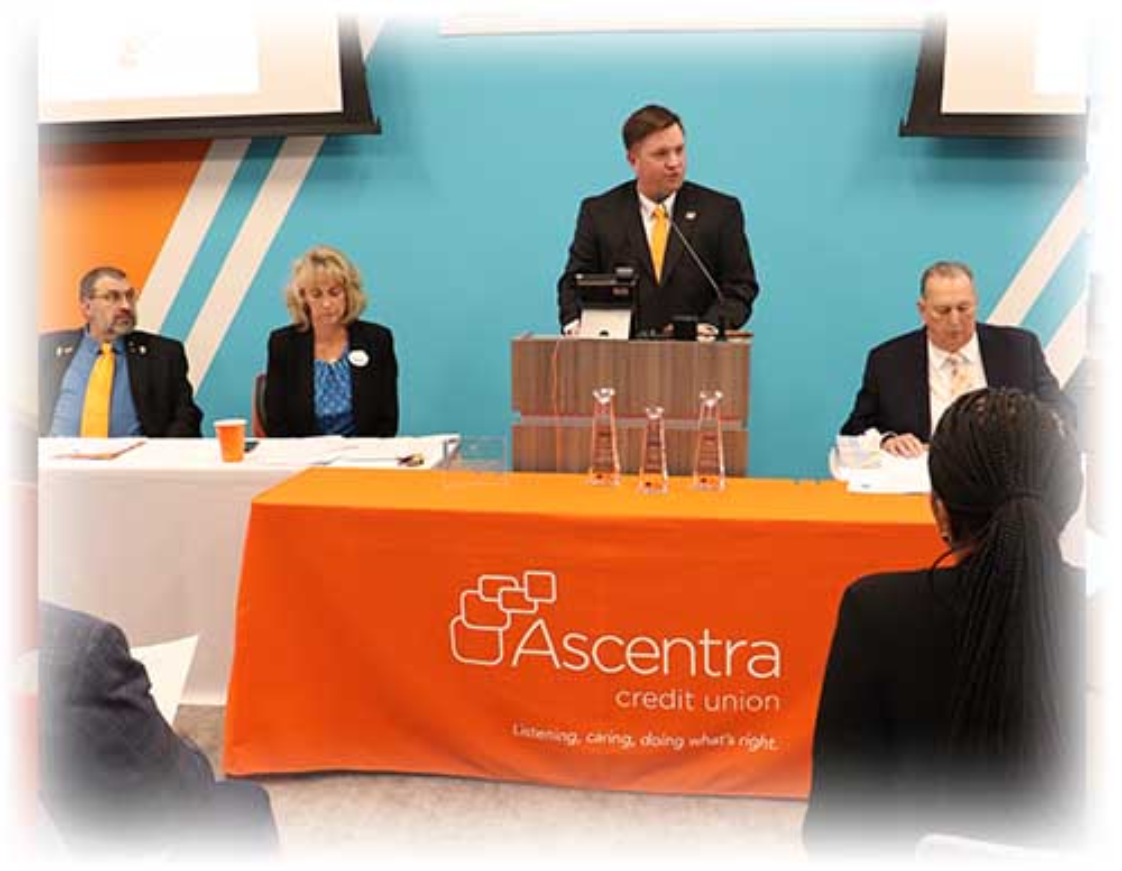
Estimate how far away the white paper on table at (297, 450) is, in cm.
317.4
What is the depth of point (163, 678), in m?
1.939
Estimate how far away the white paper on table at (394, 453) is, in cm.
315.4
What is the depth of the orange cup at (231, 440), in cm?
302.5
